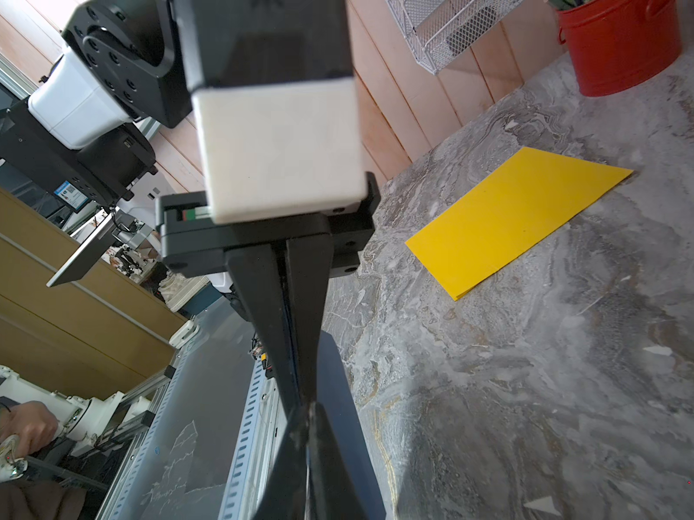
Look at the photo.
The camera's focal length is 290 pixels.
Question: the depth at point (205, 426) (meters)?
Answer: 0.537 meters

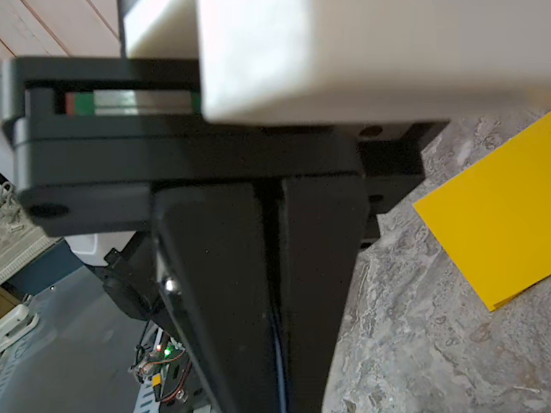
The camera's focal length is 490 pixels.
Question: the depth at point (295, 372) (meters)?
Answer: 0.095 meters

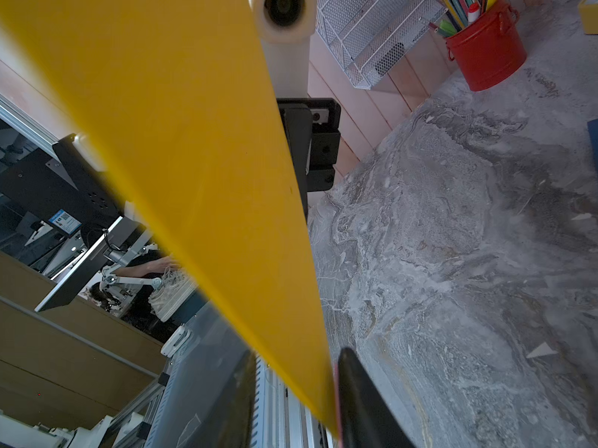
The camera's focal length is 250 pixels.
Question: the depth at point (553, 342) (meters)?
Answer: 0.198 meters

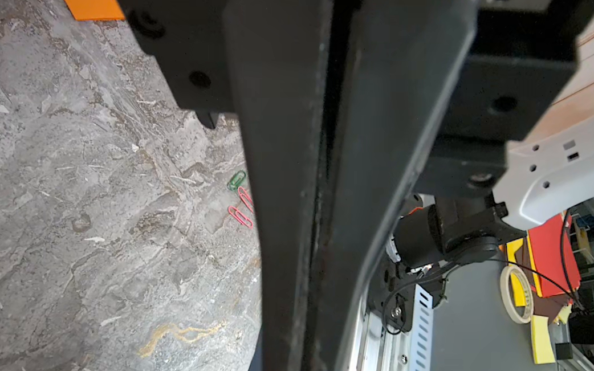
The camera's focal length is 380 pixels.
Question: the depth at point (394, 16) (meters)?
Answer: 0.072 meters

